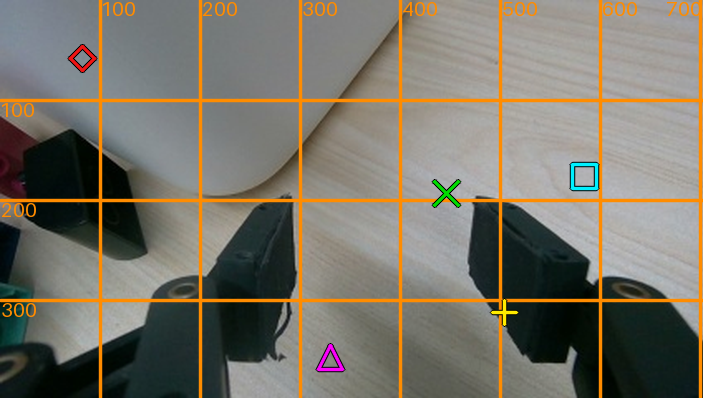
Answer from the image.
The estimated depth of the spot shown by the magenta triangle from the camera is 117 mm.
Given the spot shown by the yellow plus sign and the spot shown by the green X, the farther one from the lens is the spot shown by the green X.
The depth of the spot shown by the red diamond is 84 mm.
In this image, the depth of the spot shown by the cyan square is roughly 135 mm.
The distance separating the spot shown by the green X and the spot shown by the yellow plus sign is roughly 65 mm.
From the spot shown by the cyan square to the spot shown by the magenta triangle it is 113 mm.
